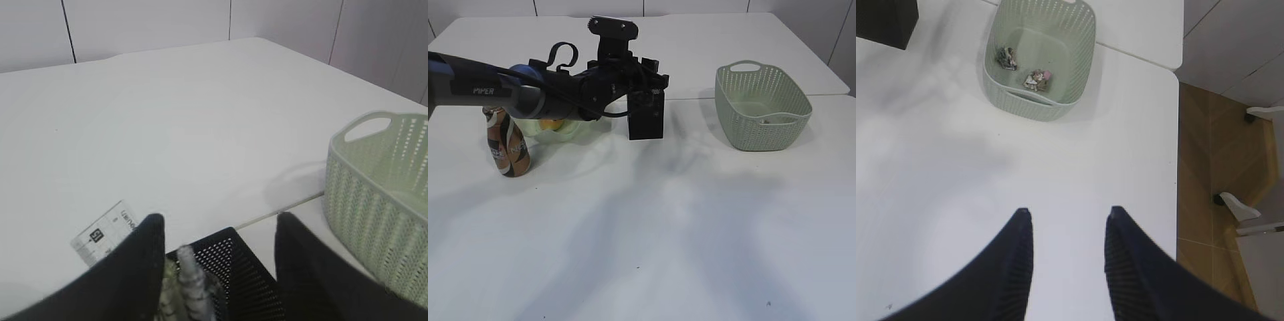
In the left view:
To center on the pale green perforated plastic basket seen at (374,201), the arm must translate right.
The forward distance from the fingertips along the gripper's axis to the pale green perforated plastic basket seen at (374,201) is 11.6 cm.
